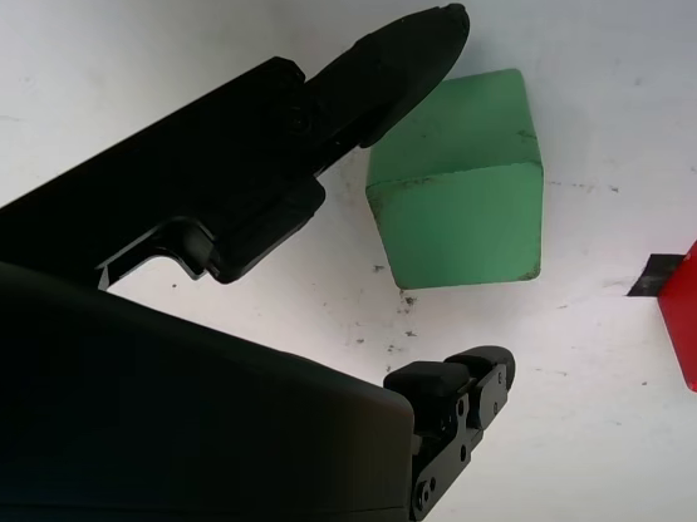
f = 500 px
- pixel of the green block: (x=461, y=182)
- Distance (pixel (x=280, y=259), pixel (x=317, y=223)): 3.1 cm
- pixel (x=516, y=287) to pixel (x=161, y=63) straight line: 17.4 cm
